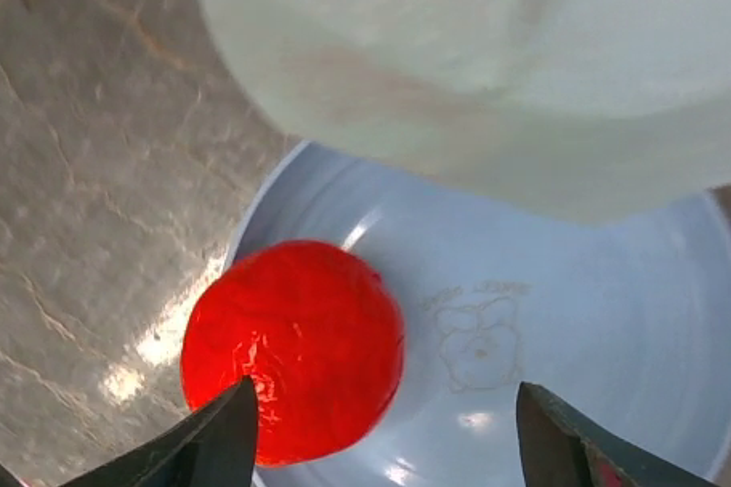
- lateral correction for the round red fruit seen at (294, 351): left
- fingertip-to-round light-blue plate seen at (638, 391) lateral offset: right: 4 in
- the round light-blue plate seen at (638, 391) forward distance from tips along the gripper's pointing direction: 2 in
